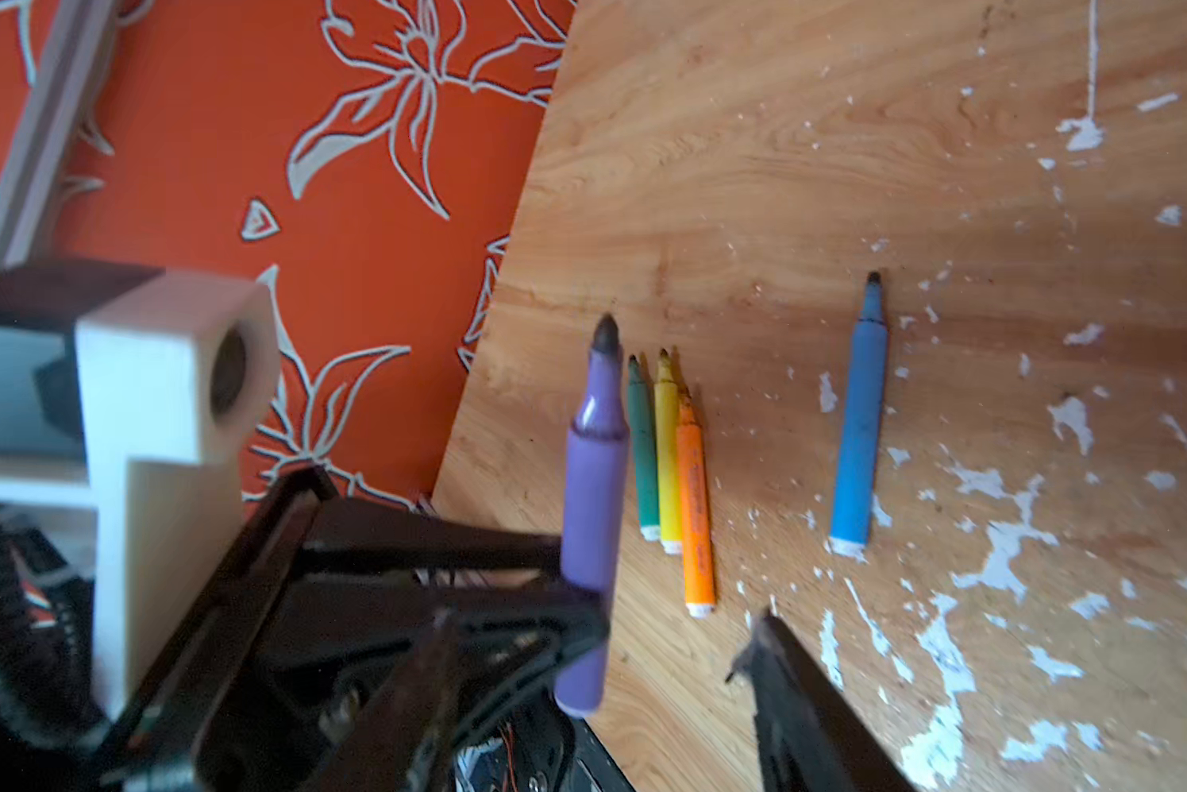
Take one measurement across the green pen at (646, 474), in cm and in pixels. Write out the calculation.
Actual size ~ 12.3 cm
Endpoints: (634, 356), (654, 541)
Apparent size = sqrt((654 - 634)**2 + (541 - 356)**2) = 186 px
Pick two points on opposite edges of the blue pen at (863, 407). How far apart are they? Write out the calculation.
Actual size ~ 12.2 cm
Endpoints: (847, 555), (878, 274)
Apparent size = sqrt((878 - 847)**2 + (555 - 274)**2) = 283 px
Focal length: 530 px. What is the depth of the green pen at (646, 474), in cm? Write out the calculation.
Distance from the camera = focal length * actual size / apparent size = 530 * 12.3 / 186 = 35.0 cm
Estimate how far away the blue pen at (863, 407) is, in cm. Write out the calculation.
Distance from the camera = focal length * actual size / apparent size = 530 * 12.2 / 283 = 22.8 cm
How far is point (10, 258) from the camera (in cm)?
45.5
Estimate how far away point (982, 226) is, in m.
0.231
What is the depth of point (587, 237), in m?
0.514
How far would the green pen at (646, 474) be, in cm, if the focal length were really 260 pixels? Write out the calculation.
Distance from the camera = focal length * actual size / apparent size = 260 * 12.3 / 186 = 17.2 cm
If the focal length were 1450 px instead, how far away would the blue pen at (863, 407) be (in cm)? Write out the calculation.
Distance from the camera = focal length * actual size / apparent size = 1450 * 12.2 / 283 = 62.5 cm
